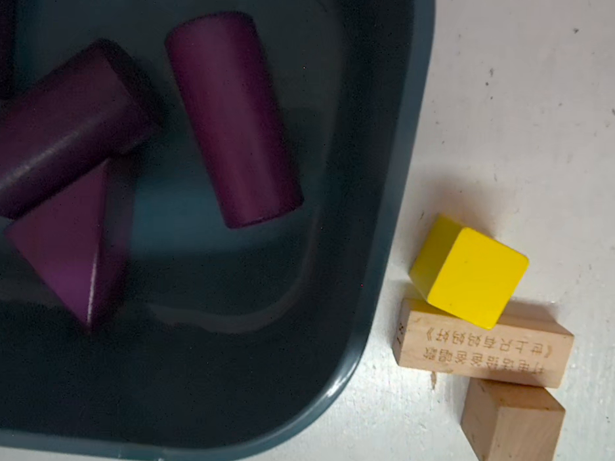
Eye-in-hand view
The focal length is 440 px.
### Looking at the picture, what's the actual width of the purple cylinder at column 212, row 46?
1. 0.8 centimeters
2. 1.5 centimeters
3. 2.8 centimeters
3. 2.8 centimeters

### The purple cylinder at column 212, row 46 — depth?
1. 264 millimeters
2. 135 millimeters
2. 135 millimeters

